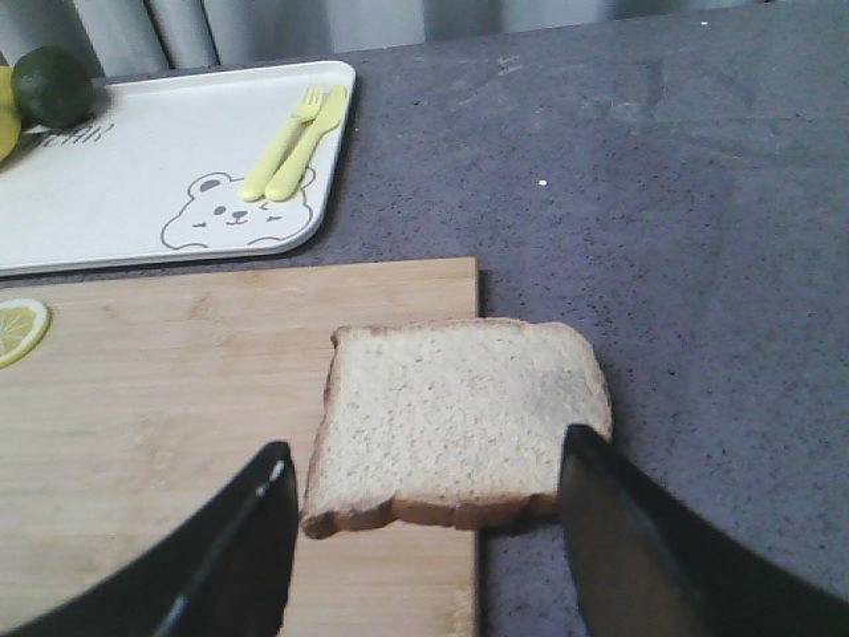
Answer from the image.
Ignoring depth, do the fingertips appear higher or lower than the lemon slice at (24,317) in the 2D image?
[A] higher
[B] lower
[B] lower
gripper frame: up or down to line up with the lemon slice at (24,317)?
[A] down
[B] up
[A] down
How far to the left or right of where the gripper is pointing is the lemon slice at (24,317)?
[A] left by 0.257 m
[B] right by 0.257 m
[A] left by 0.257 m
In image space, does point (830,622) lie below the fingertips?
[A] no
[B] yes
[B] yes
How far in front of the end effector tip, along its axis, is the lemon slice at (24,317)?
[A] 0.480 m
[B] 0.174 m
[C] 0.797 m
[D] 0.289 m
[D] 0.289 m
